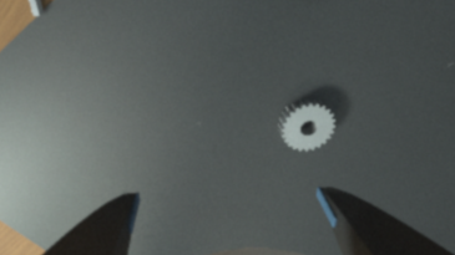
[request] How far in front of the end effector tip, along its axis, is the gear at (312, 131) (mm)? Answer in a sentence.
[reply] The approach depth from the fingertips to the gear at (312, 131) is about 69 mm.
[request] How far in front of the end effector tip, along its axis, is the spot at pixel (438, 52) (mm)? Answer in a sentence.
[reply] The approach depth from the fingertips to the spot at pixel (438, 52) is about 76 mm.
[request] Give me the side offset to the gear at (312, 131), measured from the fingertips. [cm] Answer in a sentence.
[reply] With respect to the gripper tips, the lateral displacement of the gear at (312, 131) is 5.8 cm right.
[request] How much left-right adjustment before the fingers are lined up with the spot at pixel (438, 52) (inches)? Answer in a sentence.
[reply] The left/right gap between the gripper fingers and the spot at pixel (438, 52) measures 5.0 in right.
